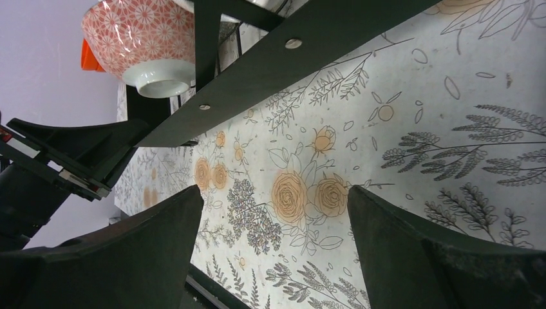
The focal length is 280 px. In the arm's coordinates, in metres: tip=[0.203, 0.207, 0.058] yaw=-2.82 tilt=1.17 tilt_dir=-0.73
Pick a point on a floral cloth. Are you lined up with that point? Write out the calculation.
Floral cloth: at (412, 122)
Where the gripper would land if it went straight down: (337, 187)
Offset right in the picture ≈ 0.050 m
Offset up in the picture ≈ 0.037 m
Picture right, in the arm's axes = (cos(yaw), sin(yaw)) = (cos(-2.82), sin(-2.82)) = (-0.949, -0.316)
Picture up, in the arm's axes = (-sin(yaw), cos(yaw)) = (0.316, -0.949)
Move = offset right × picture right + offset up × picture up = 0.050 × (-0.949, -0.316) + 0.037 × (0.316, -0.949) = (-0.036, -0.051) m
New position = tip + move = (0.203, 0.207) + (-0.036, -0.051) = (0.167, 0.156) m
Distance to move = √((-0.036)² + (-0.051)²) = 0.062 m
Lined up (within 0.02 m)? 0.062 ≥ 0.02, so no
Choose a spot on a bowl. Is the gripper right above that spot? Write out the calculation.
Bowl: at (139, 31)
Where the gripper would land if it went straight down: (337, 187)
Offset right in the picture ≈ -0.118 m
Offset up in the picture ≈ 0.123 m
Picture right, in the arm's axes = (cos(yaw), sin(yaw)) = (cos(-2.82), sin(-2.82)) = (-0.949, -0.316)
Picture up, in the arm's axes = (-sin(yaw), cos(yaw)) = (0.316, -0.949)
Move = offset right × picture right + offset up × picture up = -0.118 × (-0.949, -0.316) + 0.123 × (0.316, -0.949) = (0.151, -0.079) m
New position = tip + move = (0.203, 0.207) + (0.151, -0.079) = (0.354, 0.128) m
Distance to move = √(0.151² + (-0.079)²) = 0.170 m
Lined up (within 0.02 m)? 0.170 ≥ 0.02, so no
